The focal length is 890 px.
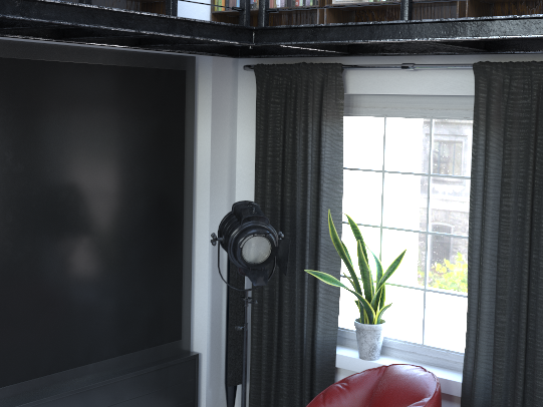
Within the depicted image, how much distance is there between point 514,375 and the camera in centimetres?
472

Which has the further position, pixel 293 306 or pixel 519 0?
pixel 293 306

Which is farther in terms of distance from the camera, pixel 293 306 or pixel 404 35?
pixel 293 306

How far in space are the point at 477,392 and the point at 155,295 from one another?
6.84ft

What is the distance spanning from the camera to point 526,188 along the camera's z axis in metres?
4.56

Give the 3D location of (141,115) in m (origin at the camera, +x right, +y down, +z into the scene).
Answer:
(-0.80, -0.54, 5.44)

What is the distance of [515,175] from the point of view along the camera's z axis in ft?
15.2

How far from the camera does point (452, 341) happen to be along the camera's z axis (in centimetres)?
520

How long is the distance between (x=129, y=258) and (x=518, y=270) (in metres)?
2.31

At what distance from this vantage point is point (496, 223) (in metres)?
4.72

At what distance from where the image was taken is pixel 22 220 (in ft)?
15.9

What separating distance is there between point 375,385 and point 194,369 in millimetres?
1416

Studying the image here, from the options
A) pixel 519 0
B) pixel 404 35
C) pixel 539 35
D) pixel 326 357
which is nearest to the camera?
pixel 539 35

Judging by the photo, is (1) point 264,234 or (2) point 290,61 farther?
(2) point 290,61

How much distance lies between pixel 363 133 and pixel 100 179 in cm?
162

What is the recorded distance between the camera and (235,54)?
19.0ft

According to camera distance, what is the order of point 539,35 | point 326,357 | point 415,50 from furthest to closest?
point 326,357 > point 415,50 > point 539,35

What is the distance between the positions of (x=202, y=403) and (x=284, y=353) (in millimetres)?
741

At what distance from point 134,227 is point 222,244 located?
70cm

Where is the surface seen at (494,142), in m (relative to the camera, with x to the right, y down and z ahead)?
(1.18, -0.32, 4.66)

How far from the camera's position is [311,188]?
542cm

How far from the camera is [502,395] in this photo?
15.6ft

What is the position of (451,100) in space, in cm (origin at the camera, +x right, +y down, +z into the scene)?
(103, -59, 507)
